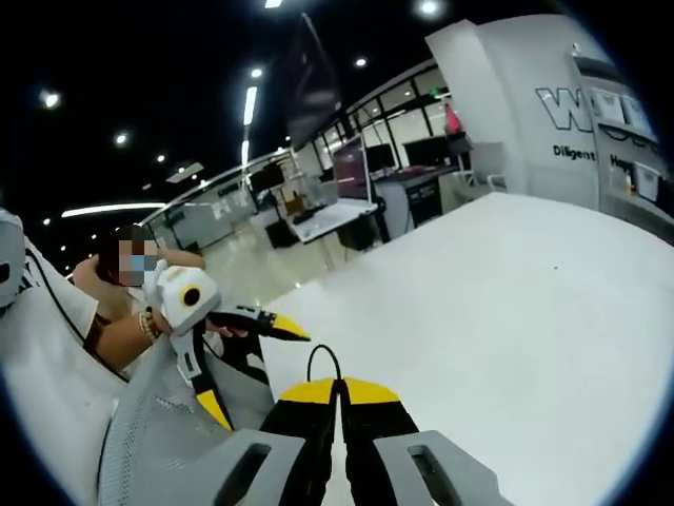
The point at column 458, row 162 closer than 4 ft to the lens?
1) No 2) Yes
1
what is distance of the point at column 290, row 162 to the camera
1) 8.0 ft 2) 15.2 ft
2
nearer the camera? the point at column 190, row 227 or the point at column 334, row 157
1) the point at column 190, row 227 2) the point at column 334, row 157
2
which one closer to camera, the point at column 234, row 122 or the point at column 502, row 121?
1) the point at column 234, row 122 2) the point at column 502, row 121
2
